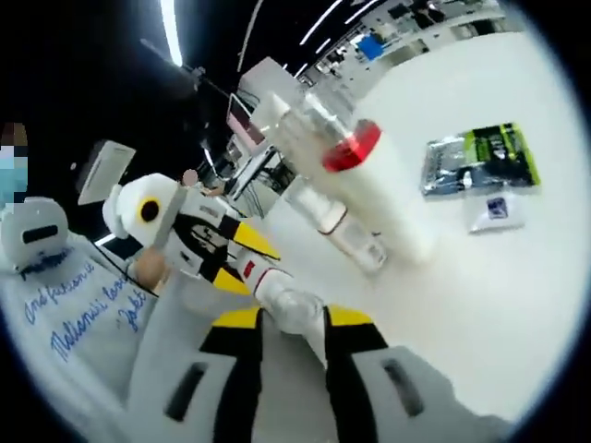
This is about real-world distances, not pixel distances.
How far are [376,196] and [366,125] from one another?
0.143 ft

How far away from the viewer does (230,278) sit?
6.71 inches

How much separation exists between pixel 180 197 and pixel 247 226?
0.09 m

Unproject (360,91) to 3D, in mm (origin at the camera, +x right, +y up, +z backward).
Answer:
(986, 1906, -2286)

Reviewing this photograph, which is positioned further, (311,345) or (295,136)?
(311,345)

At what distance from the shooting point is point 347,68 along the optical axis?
211.5 centimetres

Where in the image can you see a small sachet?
(500, 211)

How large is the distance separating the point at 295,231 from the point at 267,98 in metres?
0.31

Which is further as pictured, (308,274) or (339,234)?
(308,274)

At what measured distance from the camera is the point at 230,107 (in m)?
0.67

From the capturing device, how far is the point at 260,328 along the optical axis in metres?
0.09

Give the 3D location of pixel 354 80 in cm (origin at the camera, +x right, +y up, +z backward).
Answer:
(87.2, 202.6, -217.5)

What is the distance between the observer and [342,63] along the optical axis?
82.64 inches

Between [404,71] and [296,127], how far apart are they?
0.83 m

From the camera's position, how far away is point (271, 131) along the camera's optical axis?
0.14m

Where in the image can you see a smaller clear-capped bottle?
(341, 229)

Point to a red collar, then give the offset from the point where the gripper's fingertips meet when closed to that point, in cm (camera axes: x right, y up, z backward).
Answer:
[355, 149], offset (2.2, 9.4, 3.2)

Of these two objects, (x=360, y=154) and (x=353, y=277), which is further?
(x=353, y=277)

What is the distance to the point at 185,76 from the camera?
38.3 cm

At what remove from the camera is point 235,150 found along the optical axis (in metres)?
1.59

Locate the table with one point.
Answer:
(516, 305)
